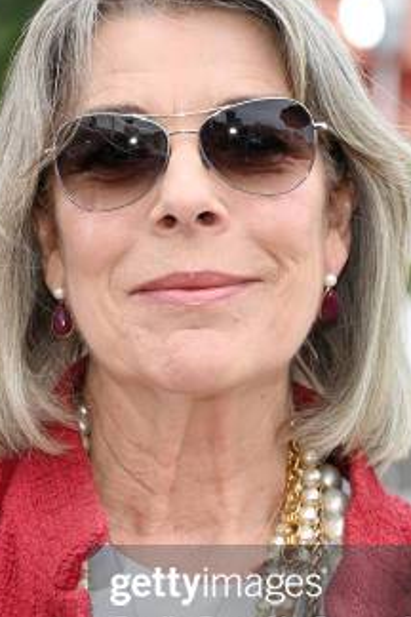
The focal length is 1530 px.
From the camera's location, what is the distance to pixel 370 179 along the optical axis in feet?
6.72

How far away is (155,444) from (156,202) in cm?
35

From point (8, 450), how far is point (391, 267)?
577mm

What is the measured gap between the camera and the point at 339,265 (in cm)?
209

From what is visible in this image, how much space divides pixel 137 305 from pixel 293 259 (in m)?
0.21

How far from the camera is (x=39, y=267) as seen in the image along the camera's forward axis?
207 cm

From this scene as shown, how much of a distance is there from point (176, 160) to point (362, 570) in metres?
0.57

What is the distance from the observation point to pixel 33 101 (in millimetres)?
1947

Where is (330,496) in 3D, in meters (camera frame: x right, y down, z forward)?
(0.17, 0.25, 2.05)

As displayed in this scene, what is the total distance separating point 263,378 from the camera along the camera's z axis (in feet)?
6.66

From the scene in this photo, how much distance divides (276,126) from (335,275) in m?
0.27

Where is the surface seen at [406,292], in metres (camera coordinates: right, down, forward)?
(0.28, -0.02, 2.19)

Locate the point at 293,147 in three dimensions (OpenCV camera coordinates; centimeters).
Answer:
(11, -20, 190)

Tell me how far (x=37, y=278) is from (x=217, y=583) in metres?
0.47

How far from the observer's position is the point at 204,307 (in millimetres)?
1874

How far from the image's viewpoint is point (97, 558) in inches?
77.6

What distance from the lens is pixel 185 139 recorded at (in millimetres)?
1870

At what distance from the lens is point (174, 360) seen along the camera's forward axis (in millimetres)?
1885
